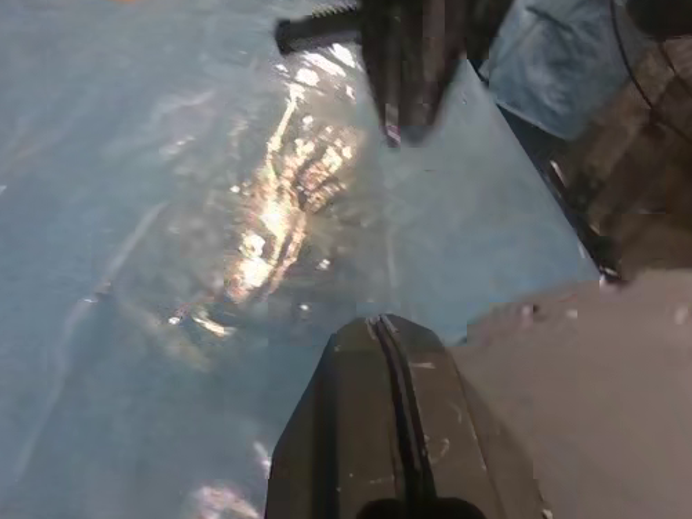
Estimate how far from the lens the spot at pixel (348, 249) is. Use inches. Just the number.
9.8
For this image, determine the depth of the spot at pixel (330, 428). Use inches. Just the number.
2.6
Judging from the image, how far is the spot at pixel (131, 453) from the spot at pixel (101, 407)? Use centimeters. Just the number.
1.6
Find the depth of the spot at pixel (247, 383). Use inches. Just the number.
6.6
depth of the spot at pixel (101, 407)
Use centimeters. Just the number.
14.2
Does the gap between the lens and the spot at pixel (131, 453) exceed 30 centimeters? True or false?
false
